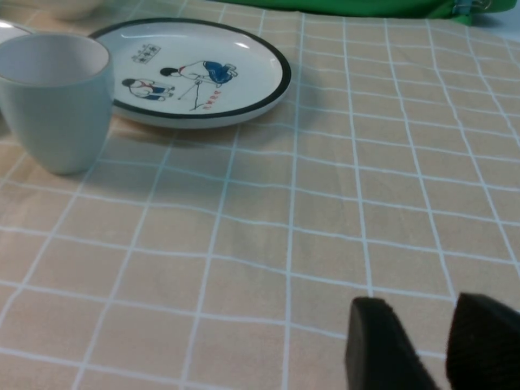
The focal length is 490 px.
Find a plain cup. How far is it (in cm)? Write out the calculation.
Location: (52, 69)
Edge pixels: (42, 34), (79, 171)
Span in pixels = sqrt((79 - 42)**2 + (171 - 34)**2) = 142 px
True span ~ 9.3 cm
Distance from the camera = focal length * true span / span in pixels = 490 * 9.3 / 142 = 32.1 cm
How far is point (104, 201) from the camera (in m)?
0.324
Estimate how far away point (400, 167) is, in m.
0.386
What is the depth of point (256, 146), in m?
0.387
